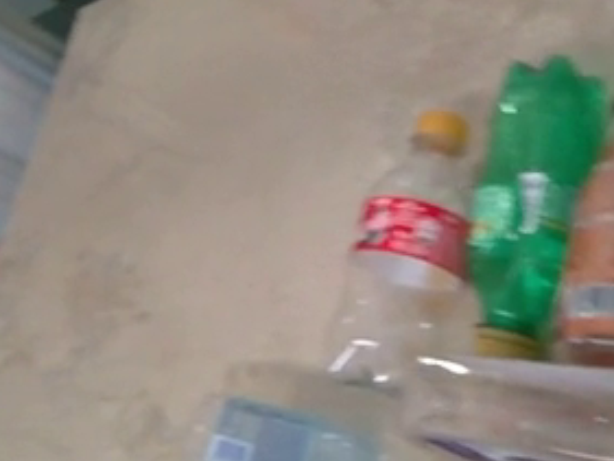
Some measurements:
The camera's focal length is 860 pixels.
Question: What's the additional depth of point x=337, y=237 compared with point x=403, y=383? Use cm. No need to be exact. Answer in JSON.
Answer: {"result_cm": 13}

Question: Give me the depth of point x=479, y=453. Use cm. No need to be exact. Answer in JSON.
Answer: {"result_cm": 38}

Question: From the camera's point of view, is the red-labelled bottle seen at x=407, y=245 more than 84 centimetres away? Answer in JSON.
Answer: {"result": false}

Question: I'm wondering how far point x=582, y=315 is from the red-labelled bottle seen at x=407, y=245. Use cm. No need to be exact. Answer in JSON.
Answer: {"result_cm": 11}

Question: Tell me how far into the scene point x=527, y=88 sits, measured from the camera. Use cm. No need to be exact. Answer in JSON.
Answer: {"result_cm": 43}

